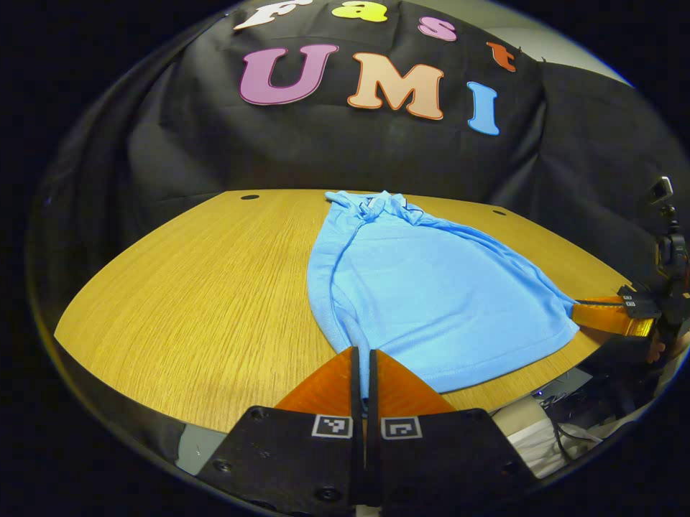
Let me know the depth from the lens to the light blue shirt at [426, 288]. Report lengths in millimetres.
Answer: Maybe 235 mm.
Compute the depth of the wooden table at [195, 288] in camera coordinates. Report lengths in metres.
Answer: Roughly 0.208 m.
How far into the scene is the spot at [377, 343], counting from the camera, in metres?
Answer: The depth is 0.165 m.
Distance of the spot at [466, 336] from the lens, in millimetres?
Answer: Maybe 167 mm.
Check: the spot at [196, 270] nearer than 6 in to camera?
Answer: no
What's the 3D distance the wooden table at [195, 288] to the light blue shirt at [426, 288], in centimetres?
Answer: roughly 25.1 cm
